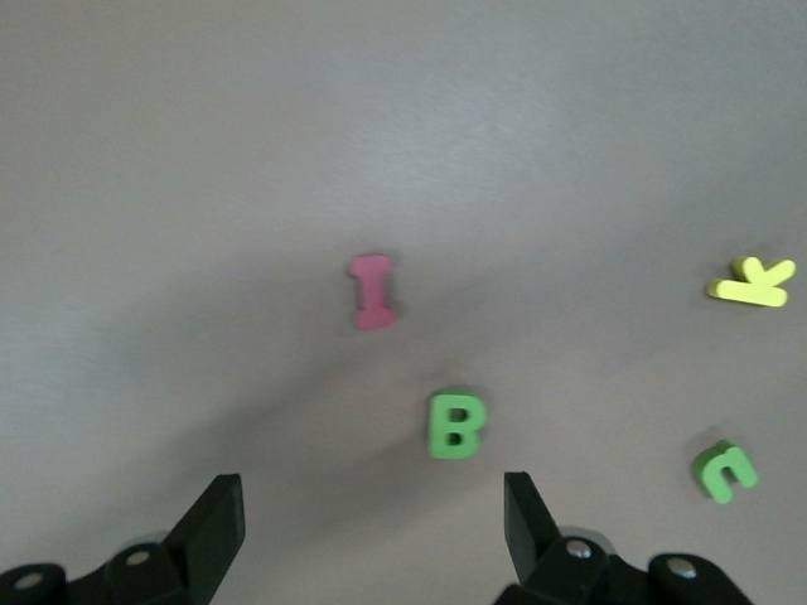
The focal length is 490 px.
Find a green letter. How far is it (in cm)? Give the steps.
Pixel: (458, 415)
Endpoints: (457, 392), (457, 458)
Size in pixels = 458 - 392 = 66 px
Physical size: about 3.2 cm
Depth = focal length * physical size / size in pixels = 490 * 3.2 / 66 = 23.8 cm
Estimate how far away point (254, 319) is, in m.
0.219
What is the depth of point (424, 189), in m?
0.214
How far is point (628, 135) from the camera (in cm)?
21.5
